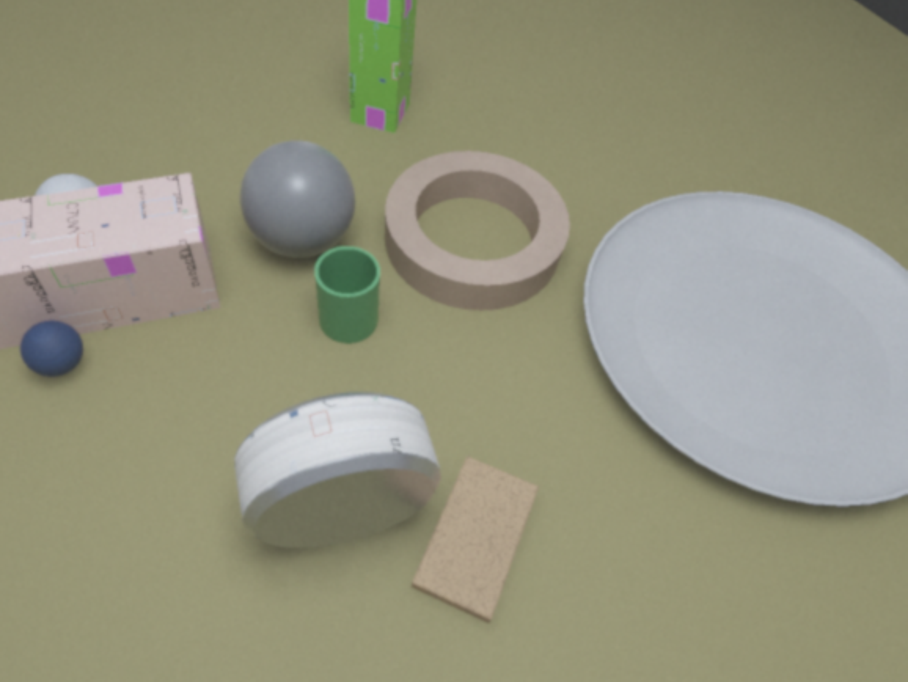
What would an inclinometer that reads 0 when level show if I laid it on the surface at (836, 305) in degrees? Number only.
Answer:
0
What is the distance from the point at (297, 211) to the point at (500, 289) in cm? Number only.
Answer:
12.1
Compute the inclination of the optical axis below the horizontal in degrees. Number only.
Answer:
55
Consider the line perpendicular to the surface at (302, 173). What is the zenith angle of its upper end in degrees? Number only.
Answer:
22
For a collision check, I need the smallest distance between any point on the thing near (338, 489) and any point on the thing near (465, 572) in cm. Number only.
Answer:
1.4
